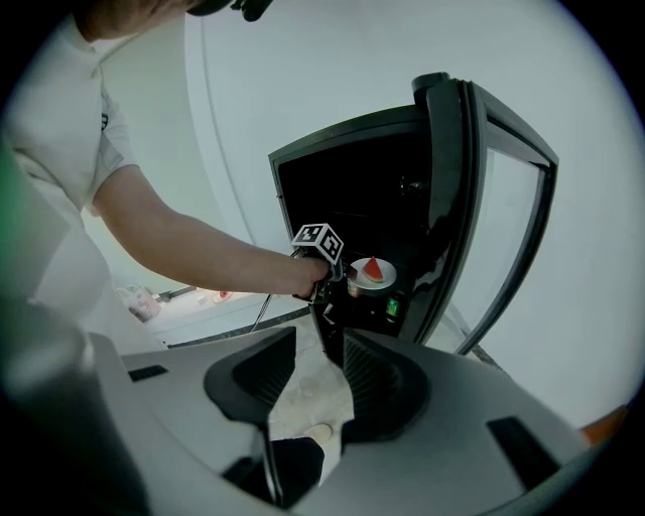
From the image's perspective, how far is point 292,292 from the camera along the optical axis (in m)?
0.286

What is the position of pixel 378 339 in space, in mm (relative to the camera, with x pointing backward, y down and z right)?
(-78, 47, 31)

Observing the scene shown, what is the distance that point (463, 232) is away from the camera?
107 mm

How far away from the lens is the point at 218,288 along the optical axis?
21.1 centimetres

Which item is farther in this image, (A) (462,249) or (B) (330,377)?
(B) (330,377)

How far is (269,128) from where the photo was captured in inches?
22.68

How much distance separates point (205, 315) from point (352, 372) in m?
1.237

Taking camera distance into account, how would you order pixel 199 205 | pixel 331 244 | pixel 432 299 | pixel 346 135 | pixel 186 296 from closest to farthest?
pixel 432 299 → pixel 346 135 → pixel 331 244 → pixel 199 205 → pixel 186 296

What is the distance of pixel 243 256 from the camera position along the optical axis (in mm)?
215

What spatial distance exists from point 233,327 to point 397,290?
45.58 inches

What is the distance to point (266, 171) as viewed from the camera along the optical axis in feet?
2.186

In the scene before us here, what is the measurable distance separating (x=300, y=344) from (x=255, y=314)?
0.389 meters

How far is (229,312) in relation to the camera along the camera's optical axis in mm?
944

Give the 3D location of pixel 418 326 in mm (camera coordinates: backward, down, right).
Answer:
(-187, 101, 138)

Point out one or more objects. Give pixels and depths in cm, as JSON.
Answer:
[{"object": "floor", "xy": [312, 388], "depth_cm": 73.0}]

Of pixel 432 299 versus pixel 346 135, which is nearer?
pixel 432 299

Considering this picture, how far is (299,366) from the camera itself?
853 mm

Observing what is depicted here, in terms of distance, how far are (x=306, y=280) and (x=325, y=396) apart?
84.6 centimetres
